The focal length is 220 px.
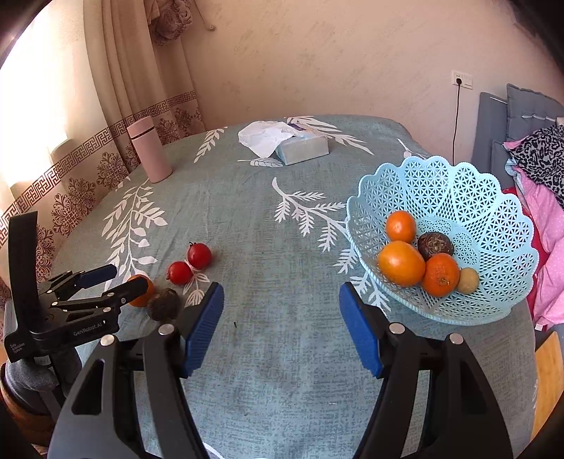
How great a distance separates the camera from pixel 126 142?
1.829 ft

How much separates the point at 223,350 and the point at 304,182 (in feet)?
0.87

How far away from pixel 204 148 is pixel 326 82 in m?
0.79

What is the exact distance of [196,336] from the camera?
0.244ft

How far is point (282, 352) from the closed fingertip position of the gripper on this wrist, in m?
0.07

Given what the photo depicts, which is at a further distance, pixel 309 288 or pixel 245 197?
pixel 245 197

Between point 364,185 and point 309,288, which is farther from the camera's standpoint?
point 364,185

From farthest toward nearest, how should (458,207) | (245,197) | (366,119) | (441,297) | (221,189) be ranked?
(366,119) > (221,189) > (245,197) > (458,207) > (441,297)

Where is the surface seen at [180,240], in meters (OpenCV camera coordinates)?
(-0.141, 0.013, 0.288)

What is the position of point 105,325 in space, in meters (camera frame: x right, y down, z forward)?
(-0.132, 0.071, 0.114)

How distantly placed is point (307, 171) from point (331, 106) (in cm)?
86.7

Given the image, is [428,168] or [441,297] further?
[428,168]

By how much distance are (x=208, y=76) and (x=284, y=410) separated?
131.0 centimetres

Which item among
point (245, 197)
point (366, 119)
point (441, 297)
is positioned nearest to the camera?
point (441, 297)

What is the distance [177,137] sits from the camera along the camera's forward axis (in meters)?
0.79

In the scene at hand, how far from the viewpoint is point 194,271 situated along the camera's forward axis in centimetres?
24.2

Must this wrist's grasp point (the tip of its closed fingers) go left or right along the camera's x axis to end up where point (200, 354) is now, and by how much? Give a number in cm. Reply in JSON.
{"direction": "left", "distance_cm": 3.3}

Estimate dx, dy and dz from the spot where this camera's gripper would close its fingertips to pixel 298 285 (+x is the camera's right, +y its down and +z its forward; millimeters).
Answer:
(17, 16, 78)

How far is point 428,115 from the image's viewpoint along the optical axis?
899mm

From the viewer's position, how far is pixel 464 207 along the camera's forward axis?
200mm

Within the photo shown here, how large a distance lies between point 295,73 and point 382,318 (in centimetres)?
116.1

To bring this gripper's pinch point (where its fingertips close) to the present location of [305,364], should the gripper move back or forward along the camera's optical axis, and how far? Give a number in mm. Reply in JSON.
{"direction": "forward", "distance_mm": 19}

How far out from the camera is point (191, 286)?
22.6cm

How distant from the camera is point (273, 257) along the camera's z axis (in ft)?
0.79

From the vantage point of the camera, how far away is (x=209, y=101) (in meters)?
1.01

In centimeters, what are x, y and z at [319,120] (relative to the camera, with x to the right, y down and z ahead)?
(10.4, -29.1, 51.0)

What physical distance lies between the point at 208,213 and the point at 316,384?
276 millimetres
